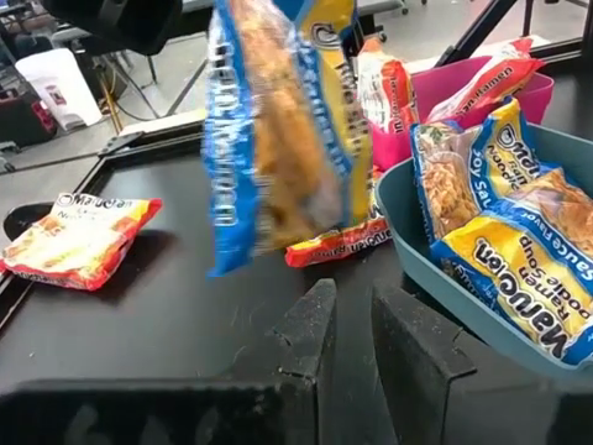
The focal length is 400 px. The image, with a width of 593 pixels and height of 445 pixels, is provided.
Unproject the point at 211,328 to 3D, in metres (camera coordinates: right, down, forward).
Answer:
(-0.067, 0.084, 0.321)

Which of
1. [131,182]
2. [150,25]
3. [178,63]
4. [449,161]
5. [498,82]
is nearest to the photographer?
[150,25]

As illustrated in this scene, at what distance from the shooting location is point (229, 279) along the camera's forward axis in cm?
36.1

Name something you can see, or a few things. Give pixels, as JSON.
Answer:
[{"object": "packet", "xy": [277, 137]}]

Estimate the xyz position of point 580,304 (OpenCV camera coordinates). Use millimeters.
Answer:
(160, 46, 216)

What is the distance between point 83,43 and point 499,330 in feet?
3.544

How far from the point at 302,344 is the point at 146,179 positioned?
54.1cm

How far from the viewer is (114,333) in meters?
0.345

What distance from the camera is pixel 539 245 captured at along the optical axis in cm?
23.4

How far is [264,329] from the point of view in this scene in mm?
307

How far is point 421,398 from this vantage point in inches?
2.65

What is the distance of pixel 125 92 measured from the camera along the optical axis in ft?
12.981

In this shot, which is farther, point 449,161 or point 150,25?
point 449,161

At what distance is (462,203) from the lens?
10.23 inches

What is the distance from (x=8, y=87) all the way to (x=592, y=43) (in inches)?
173.46

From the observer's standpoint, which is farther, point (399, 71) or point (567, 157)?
point (399, 71)

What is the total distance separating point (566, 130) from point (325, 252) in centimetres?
31.1

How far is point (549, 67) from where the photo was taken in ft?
1.738
